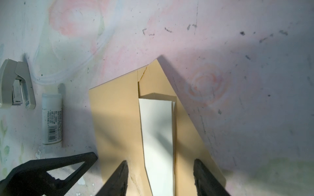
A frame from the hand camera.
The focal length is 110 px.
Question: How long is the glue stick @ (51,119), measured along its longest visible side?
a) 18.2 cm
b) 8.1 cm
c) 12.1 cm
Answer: b

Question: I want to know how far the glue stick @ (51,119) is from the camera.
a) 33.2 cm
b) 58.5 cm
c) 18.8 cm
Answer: c

